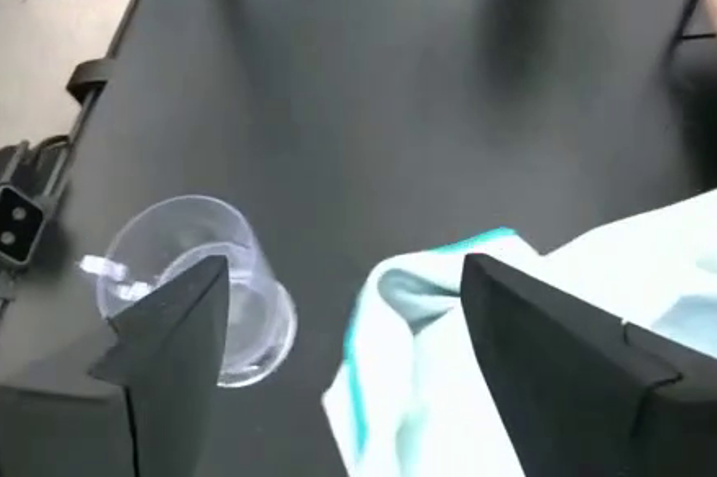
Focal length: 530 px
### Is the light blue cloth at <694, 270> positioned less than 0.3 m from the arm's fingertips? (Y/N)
Y

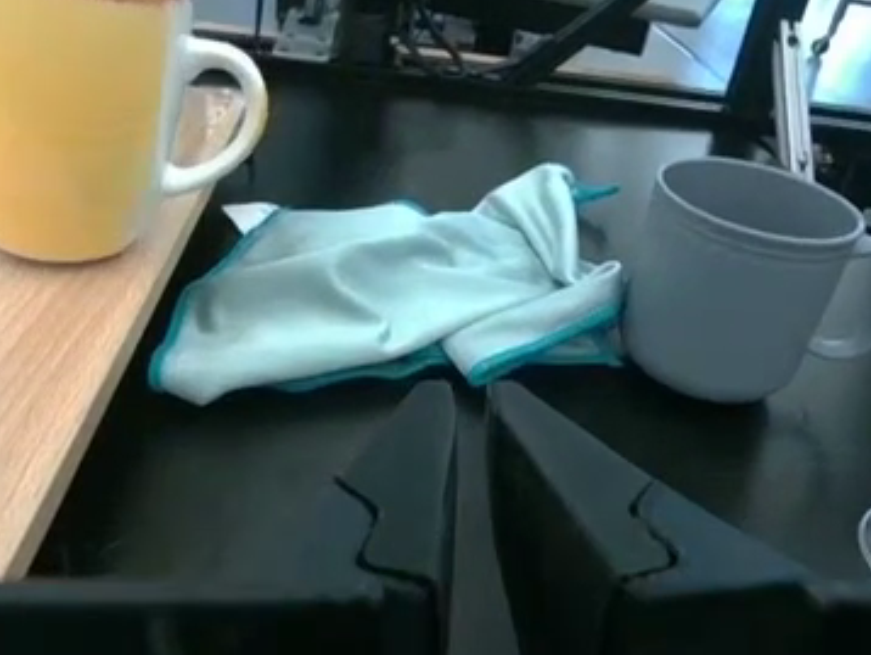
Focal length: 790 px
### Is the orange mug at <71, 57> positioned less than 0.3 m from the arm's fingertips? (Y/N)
Y

